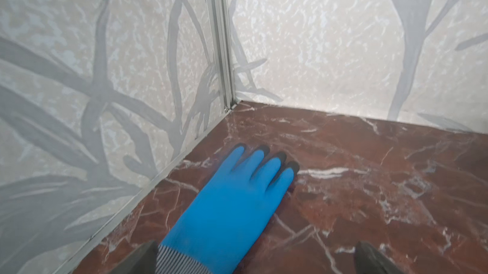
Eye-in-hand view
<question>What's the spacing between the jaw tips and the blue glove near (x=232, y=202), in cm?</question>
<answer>14.5 cm</answer>
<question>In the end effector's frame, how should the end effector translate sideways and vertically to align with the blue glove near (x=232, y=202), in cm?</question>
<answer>2.5 cm to the left / 8.2 cm down</answer>
